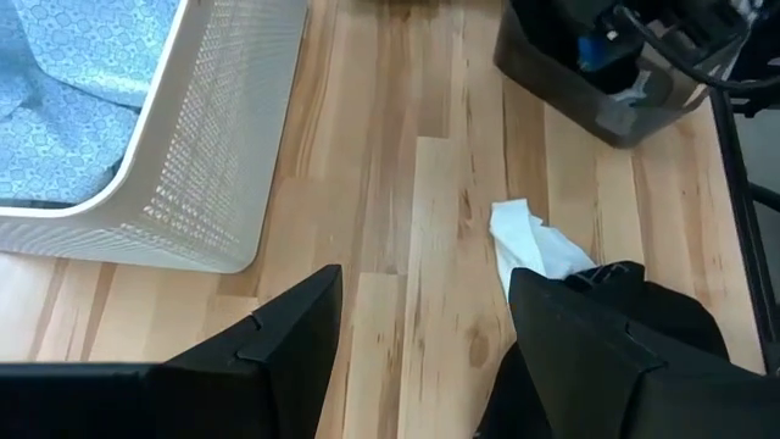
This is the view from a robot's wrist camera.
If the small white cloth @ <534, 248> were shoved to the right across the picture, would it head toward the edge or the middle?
The edge.
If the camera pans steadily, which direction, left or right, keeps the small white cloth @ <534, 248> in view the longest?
Right.
